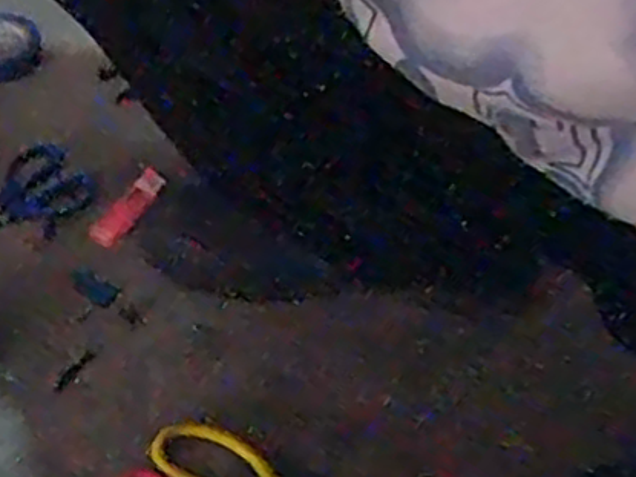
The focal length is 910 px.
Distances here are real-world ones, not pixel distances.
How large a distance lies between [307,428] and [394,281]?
0.383ft

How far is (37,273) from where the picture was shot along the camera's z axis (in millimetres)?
651

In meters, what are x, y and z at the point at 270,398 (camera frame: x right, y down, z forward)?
(-0.031, 0.105, 0.611)

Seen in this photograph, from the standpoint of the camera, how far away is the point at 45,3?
2.608 ft

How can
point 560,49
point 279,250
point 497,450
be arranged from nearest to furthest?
1. point 560,49
2. point 497,450
3. point 279,250

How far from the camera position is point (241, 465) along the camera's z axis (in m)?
0.59

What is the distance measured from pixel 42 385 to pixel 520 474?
1.001 ft

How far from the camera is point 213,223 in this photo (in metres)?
0.68

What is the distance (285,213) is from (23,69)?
10.59 inches

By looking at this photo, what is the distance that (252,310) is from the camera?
2.101ft

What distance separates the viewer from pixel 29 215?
67.8 cm

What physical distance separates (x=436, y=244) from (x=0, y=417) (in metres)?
0.32

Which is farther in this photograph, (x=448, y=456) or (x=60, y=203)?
(x=60, y=203)

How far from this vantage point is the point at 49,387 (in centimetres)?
59.8

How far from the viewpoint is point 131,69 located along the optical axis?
36.9 cm

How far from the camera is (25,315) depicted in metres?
0.63

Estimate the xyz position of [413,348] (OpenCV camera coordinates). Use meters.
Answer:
(0.059, 0.072, 0.623)

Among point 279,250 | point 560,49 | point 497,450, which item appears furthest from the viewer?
point 279,250

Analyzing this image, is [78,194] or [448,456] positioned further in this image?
[78,194]

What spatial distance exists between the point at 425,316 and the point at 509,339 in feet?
0.17

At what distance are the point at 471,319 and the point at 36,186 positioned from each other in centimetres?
33.3

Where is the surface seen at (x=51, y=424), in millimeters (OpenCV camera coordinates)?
(-175, 123, 582)

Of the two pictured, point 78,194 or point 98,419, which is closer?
point 98,419
